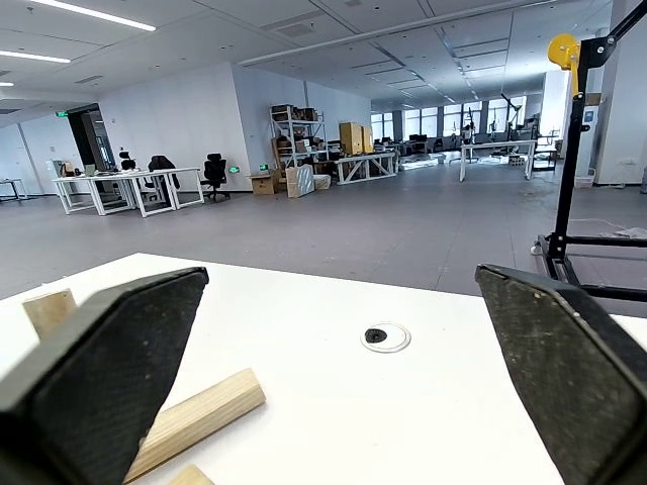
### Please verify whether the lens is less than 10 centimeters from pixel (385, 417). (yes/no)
No.

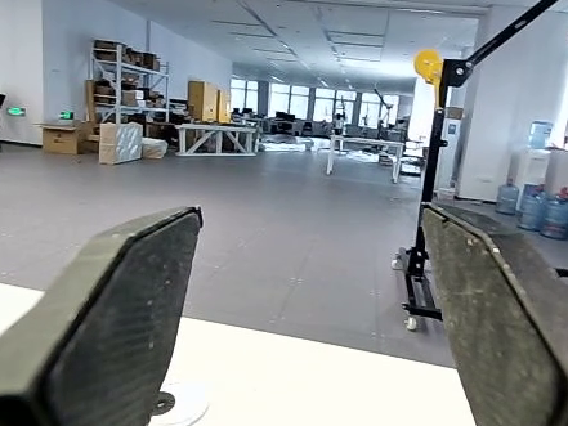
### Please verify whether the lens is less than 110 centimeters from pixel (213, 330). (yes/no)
Yes.

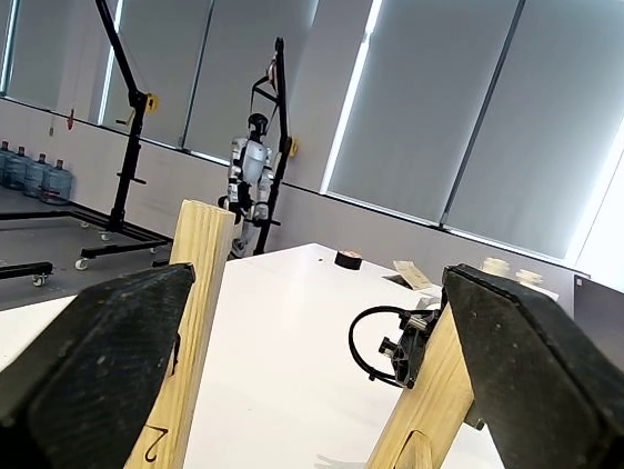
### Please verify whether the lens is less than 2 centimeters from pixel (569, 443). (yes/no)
No.

